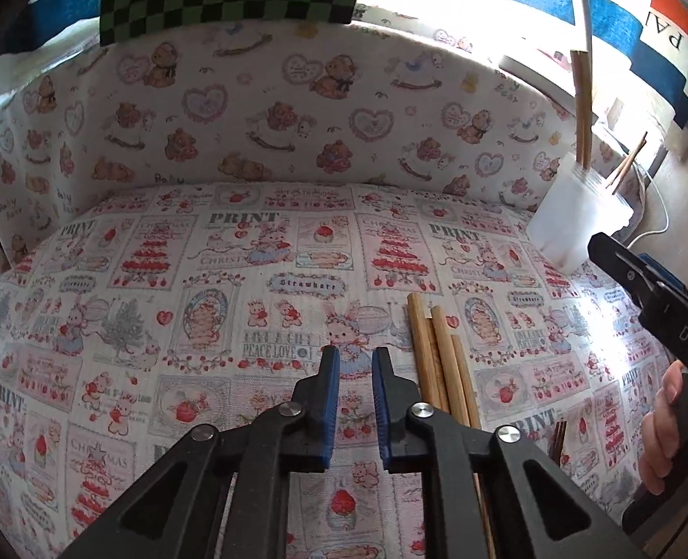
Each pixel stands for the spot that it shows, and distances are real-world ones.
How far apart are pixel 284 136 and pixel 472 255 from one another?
18.0 cm

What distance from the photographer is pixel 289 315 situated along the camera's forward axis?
15.2 cm

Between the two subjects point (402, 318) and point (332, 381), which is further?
point (402, 318)

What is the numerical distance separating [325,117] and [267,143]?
5.1cm

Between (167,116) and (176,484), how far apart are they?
230 millimetres

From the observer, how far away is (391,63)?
0.163 m

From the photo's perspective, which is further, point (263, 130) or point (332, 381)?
point (263, 130)

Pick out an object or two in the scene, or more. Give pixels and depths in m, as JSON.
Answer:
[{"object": "cup", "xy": [582, 216], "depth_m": 0.189}, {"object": "printed cloth", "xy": [215, 296], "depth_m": 0.152}]

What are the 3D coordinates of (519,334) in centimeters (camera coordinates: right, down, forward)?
(12.5, 4.0, 17.5)

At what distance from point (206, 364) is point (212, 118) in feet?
0.573

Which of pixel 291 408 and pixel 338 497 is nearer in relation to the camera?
pixel 291 408

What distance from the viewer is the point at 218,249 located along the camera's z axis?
17.6 cm

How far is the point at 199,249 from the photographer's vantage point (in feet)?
0.571

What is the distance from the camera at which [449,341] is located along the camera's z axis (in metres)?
0.148

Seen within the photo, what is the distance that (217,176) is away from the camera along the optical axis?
218 mm

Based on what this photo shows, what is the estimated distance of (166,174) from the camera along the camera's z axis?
20.3 centimetres

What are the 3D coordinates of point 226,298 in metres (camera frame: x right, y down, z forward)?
(-0.067, 0.011, 0.152)

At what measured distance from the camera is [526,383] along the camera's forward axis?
149mm
